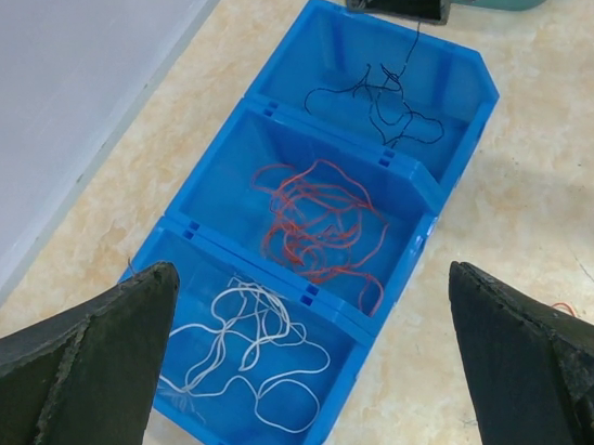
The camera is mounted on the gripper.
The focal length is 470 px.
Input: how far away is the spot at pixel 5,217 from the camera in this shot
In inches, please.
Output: 23.6 inches
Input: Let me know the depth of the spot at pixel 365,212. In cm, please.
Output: 55.3 centimetres
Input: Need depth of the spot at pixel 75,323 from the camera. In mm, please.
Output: 96 millimetres
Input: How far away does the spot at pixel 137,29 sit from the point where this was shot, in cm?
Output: 64.8 centimetres
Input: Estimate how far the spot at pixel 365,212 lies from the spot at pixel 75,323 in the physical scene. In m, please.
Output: 0.476 metres
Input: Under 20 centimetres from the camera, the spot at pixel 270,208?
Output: no
